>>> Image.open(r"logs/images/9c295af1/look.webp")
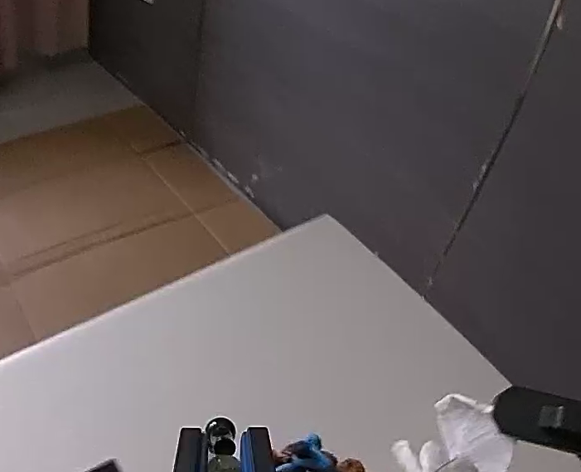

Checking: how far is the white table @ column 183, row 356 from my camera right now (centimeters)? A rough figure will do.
31
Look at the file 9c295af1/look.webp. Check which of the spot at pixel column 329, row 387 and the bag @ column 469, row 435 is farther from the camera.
spot at pixel column 329, row 387
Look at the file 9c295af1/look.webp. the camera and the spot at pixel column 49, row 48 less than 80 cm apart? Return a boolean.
false
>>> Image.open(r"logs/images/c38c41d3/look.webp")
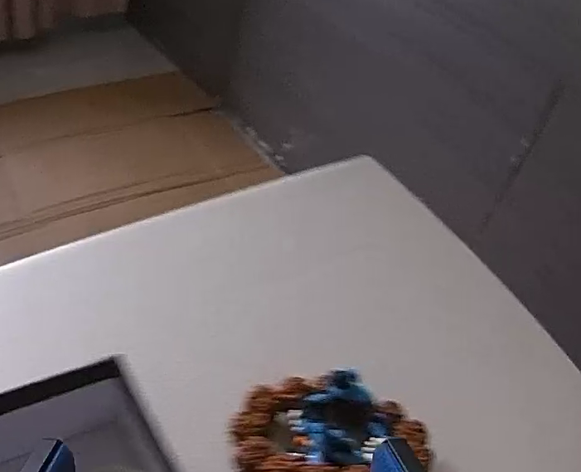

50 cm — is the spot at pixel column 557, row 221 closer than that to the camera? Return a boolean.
false
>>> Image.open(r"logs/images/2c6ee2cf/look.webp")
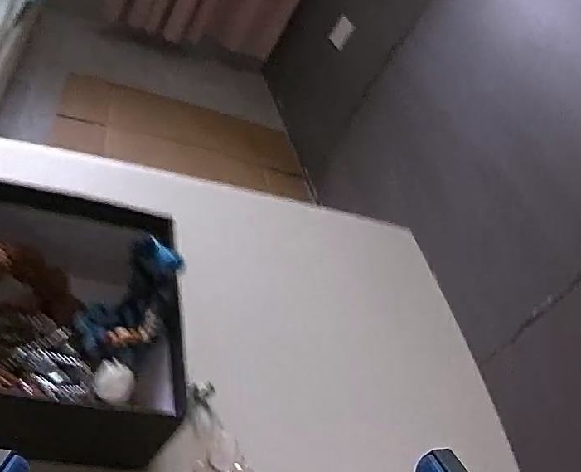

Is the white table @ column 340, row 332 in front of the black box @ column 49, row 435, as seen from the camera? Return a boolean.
false
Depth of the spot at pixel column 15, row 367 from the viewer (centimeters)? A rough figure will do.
18
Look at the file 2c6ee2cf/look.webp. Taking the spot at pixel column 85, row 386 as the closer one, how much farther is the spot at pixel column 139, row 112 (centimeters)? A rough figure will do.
105
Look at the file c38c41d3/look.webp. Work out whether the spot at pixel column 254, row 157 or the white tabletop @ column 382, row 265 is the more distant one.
spot at pixel column 254, row 157
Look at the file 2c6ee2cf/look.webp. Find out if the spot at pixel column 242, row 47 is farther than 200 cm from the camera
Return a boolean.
false
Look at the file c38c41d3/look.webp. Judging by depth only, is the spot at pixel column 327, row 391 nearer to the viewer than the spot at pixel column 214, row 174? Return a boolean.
true
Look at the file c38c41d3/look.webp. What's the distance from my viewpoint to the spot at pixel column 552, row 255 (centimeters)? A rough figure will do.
64
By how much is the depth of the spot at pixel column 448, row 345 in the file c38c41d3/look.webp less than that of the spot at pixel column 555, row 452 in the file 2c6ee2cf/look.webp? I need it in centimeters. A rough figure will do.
31
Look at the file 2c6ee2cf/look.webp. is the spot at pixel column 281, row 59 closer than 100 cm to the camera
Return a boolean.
false
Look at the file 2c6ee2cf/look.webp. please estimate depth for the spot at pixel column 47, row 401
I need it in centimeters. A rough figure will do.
15
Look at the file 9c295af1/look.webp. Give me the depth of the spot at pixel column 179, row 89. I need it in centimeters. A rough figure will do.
122
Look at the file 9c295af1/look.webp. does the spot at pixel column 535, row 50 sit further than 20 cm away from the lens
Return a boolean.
true
